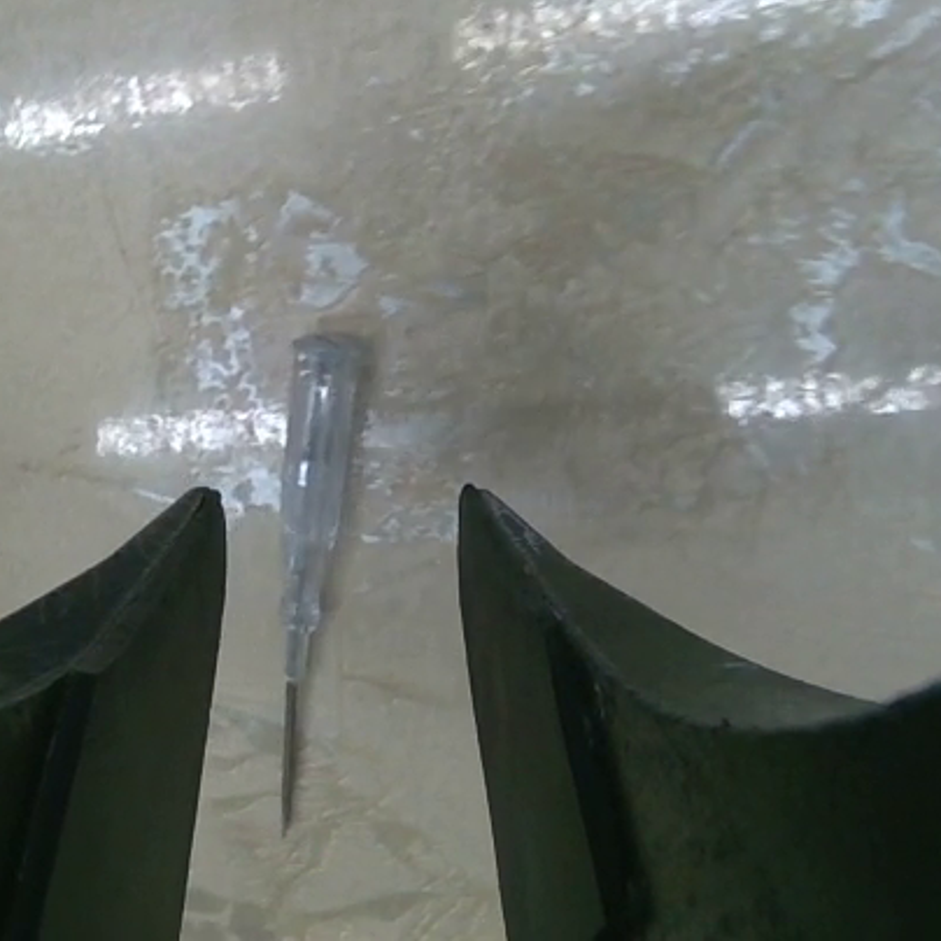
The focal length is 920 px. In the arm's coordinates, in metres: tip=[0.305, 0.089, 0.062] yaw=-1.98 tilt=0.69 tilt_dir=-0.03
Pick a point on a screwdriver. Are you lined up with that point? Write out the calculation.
Screwdriver: pixel (324, 359)
Where the gripper would land if lowered straight down: (413, 422)
Gap right in the picture ≈ -0.019 m
Gap up in the picture ≈ 0.013 m
Picture right, in the arm's axes = (cos(yaw), sin(yaw)) = (cos(-1.98), sin(-1.98)) = (-0.398, -0.917)
Picture up, in the arm's axes = (-sin(yaw), cos(yaw)) = (0.917, -0.398)
Move = gap right · picture right + gap up · picture up = -0.019 · (-0.398, -0.917) + 0.013 · (0.917, -0.398) = (0.019, 0.012) m
New position = tip + move = (0.305, 0.089) + (0.019, 0.012) = (0.324, 0.101) m
Distance to move = √(0.019² + 0.012²) = 0.022 m
Lined up (within 0.02 m)? 0.022 ≥ 0.02, so no
